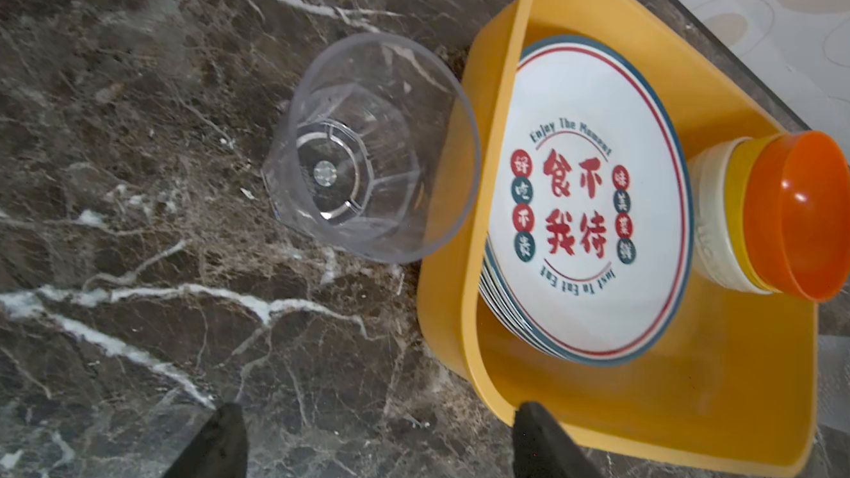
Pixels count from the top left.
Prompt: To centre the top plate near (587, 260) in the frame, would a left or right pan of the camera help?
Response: Right

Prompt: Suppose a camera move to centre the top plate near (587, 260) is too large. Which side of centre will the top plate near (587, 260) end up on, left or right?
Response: Left

